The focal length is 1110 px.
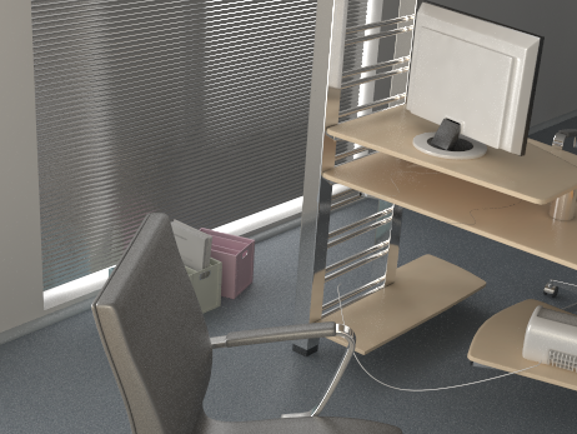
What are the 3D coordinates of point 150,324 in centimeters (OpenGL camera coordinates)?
(-29, -23, -232)

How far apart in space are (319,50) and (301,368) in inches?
45.1

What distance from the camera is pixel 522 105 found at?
11.2ft

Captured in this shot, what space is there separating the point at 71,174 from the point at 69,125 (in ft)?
0.63

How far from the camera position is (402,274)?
14.8ft

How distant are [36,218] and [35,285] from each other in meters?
0.27

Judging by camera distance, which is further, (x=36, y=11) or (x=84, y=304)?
(x=84, y=304)

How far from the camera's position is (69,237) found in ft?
14.1

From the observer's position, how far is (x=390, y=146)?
11.9ft

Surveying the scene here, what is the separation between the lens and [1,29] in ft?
12.2

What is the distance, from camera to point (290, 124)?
5.13 metres

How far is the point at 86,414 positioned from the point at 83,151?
1.06 m

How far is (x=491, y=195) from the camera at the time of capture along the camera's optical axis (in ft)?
12.2

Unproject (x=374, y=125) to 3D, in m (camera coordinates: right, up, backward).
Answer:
(0.29, 0.31, -3.82)

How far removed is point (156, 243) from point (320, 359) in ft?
5.73

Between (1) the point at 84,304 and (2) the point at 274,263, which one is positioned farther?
(2) the point at 274,263

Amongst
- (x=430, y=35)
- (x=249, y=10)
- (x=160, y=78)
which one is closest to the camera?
(x=430, y=35)

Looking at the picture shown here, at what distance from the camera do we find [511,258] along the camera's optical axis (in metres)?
5.07

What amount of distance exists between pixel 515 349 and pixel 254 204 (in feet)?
5.81

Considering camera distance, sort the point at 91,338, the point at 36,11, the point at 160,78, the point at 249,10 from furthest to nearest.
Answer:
the point at 249,10, the point at 160,78, the point at 91,338, the point at 36,11

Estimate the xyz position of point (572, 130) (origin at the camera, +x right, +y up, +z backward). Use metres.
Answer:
(1.11, 0.34, -4.34)

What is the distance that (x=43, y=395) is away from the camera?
12.3 ft

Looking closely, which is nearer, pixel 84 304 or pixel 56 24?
pixel 56 24
